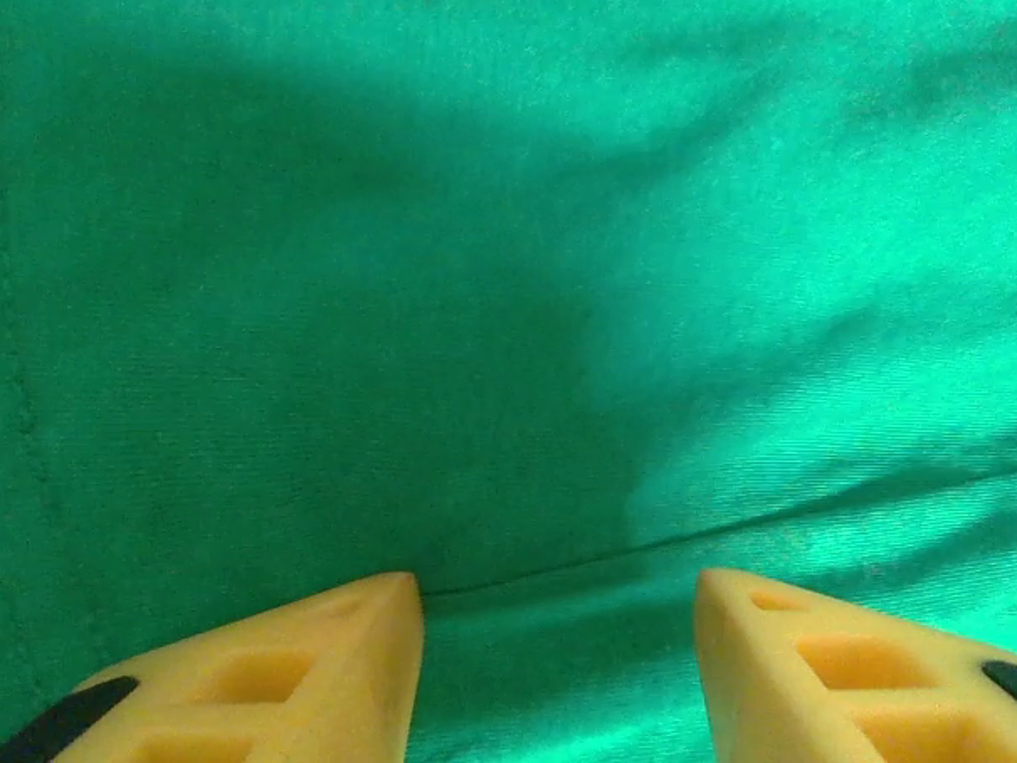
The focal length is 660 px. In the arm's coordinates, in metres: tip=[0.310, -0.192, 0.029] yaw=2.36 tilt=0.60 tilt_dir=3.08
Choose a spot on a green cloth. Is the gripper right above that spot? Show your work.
Green cloth: pixel (550, 284)
Going straight down, the gripper lands at: (537, 584)
Error right in the image: about 0.004 m
Error up in the image: about 0.045 m
Image right, in the arm's axes = (cos(yaw), sin(yaw)) = (cos(2.36), sin(2.36)) = (-0.710, 0.704)
Image up, in the arm's axes = (-sin(yaw), cos(yaw)) = (-0.704, -0.710)
Move = error right * image right + error up * image up = 0.004 * (-0.710, 0.704) + 0.045 * (-0.704, -0.710) = (-0.035, -0.029) m
Target = tip + move = (0.310, -0.192) + (-0.035, -0.029) = (0.275, -0.221) m
Length of the move = sqrt((-0.035)^2 + (-0.029)^2) = 0.045 m
Lined up (within 0.02 m)? 0.045 >= 0.02, so no
